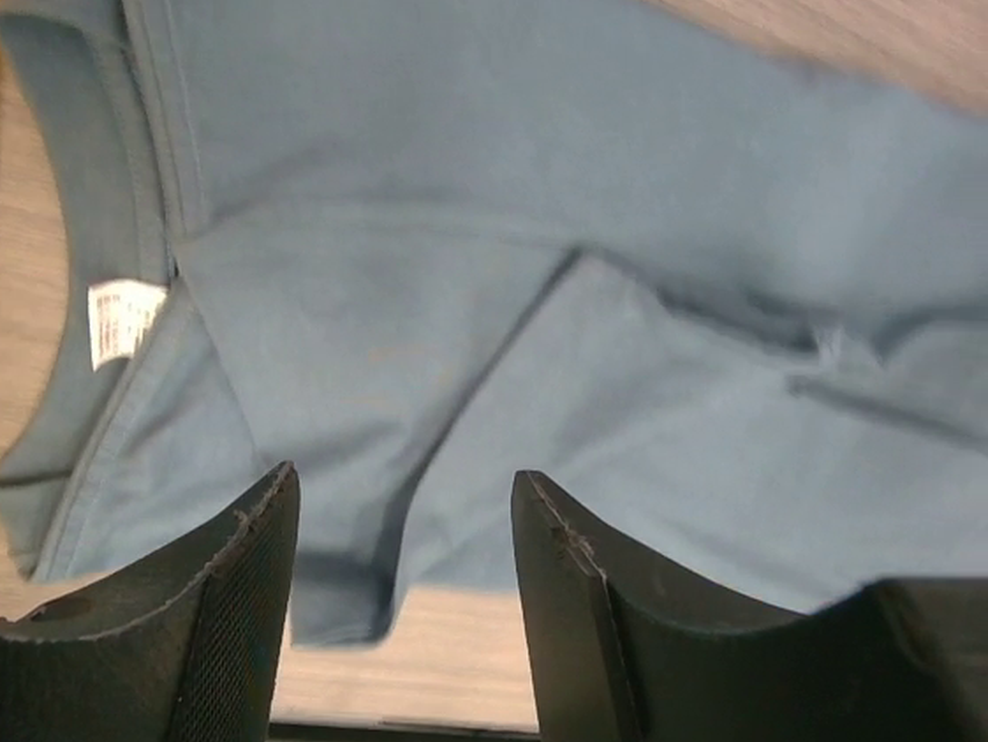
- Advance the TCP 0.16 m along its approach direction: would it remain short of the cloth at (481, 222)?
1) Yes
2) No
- 2
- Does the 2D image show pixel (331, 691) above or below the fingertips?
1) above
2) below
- 2
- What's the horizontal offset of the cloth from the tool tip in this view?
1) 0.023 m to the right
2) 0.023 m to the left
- 1
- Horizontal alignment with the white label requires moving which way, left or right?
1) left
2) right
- 1
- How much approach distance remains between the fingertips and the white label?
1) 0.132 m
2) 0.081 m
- 2
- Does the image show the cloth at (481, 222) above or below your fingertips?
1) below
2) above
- 2
